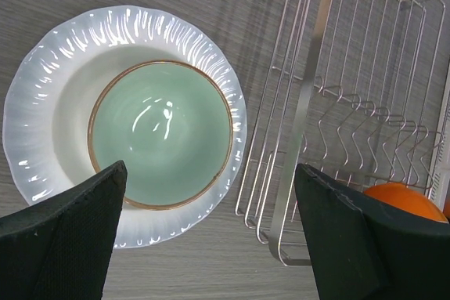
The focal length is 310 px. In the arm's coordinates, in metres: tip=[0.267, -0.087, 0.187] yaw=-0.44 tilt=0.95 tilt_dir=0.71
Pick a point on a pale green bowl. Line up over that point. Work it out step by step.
Pale green bowl: at (161, 132)
Spot straight below the gripper: (134, 144)
Offset right in the image: about 0.025 m
Offset up in the image: about 0.010 m
Image right, in the arm's axes = (cos(yaw), sin(yaw)) = (cos(-0.44), sin(-0.44)) = (0.905, -0.426)
Image up, in the arm's axes = (-sin(yaw), cos(yaw)) = (0.426, 0.905)
Move = offset right * image right + offset up * image up = 0.025 * (0.905, -0.426) + 0.010 * (0.426, 0.905) = (0.027, -0.002) m
New position = tip + move = (0.267, -0.087) + (0.027, -0.002) = (0.294, -0.089) m
Distance to move = sqrt(0.027^2 + (-0.002)^2) = 0.027 m
Lined up already (within 0.02 m)? 0.027 >= 0.02, so no
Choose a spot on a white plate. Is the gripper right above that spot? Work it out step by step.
White plate: at (40, 97)
Spot straight below the gripper: (134, 144)
Offset right in the image: about -0.073 m
Offset up in the image: about 0.040 m
Image right, in the arm's axes = (cos(yaw), sin(yaw)) = (cos(-0.44), sin(-0.44)) = (0.905, -0.426)
Image up, in the arm's axes = (-sin(yaw), cos(yaw)) = (0.426, 0.905)
Move = offset right * image right + offset up * image up = -0.073 * (0.905, -0.426) + 0.040 * (0.426, 0.905) = (-0.049, 0.067) m
New position = tip + move = (0.267, -0.087) + (-0.049, 0.067) = (0.218, -0.020) m
Distance to move = sqrt((-0.049)^2 + 0.067^2) = 0.083 m
Lined up (within 0.02 m)? 0.083 >= 0.02, so no
